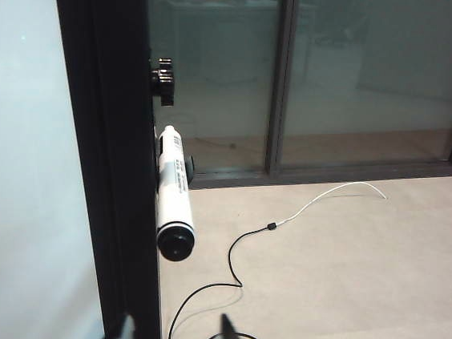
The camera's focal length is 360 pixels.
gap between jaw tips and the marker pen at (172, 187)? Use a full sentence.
From the end effector fingertips to the marker pen at (172, 187) it is 8.6 cm.
